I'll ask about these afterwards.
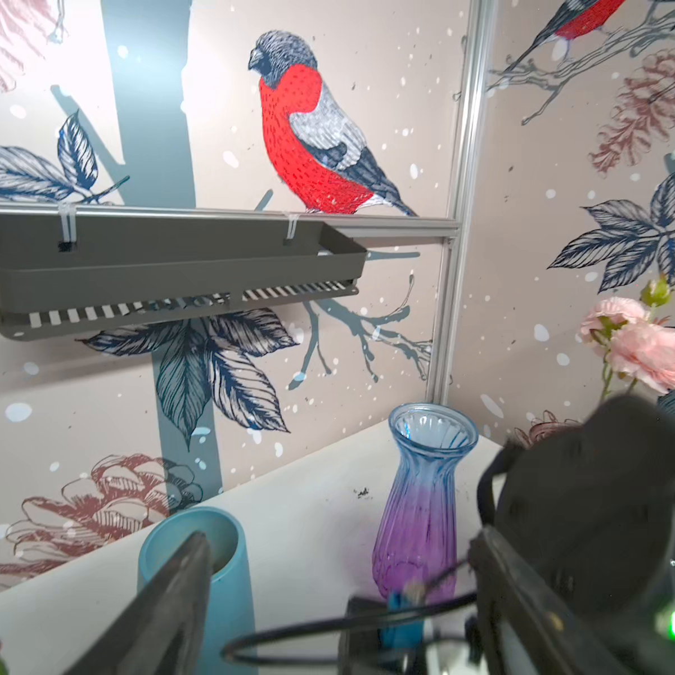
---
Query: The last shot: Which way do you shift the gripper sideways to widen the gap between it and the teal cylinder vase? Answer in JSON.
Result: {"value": "right"}
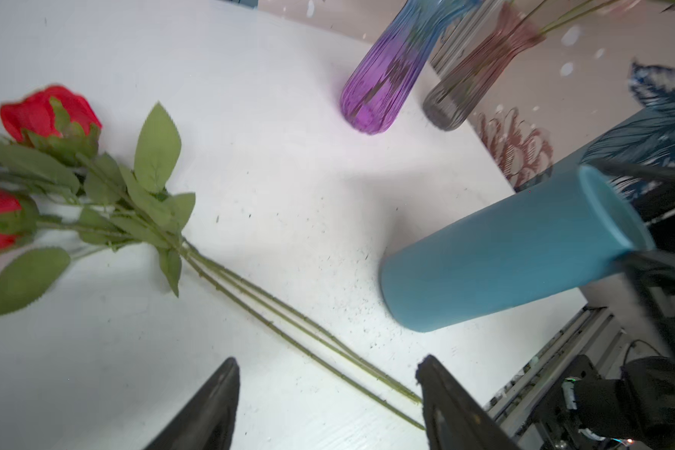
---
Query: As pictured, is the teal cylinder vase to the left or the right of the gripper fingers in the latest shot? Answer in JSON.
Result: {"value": "right"}
